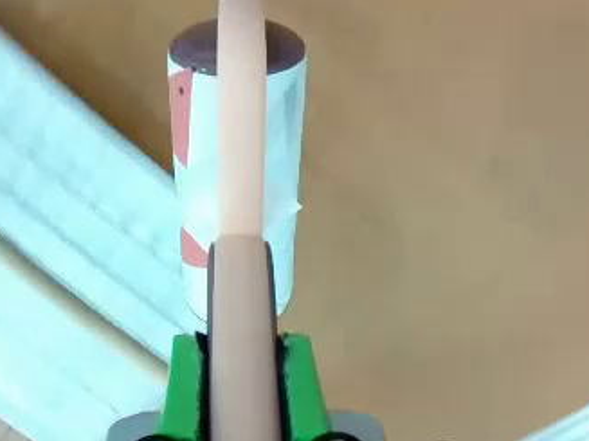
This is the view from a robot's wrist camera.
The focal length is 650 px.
[request] how far away is pixel <550, 189> from the camera in this shot
Options: 41 cm | 72 cm | 23 cm | 129 cm
[reply] 41 cm
[request] Please verify whether the lens is less than 10 cm from pixel <258, 146>.
Options: No | Yes
[reply] No
[request] Can you tell how far pixel <60, 58> is from the camera?
Options: 15 cm | 72 cm | 42 cm | 25 cm
[reply] 42 cm
[request] Pixel <373, 234> and pixel <233, 204>: which is further from the camera?
Options: pixel <233, 204> | pixel <373, 234>
[reply] pixel <373, 234>
